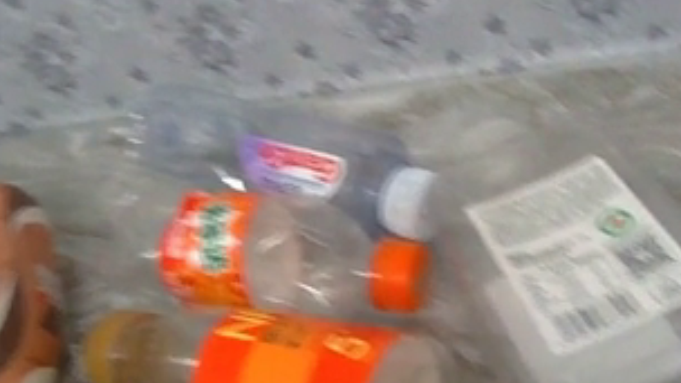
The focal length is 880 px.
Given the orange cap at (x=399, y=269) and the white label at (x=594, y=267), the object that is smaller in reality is the orange cap.
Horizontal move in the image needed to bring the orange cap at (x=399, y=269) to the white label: right.
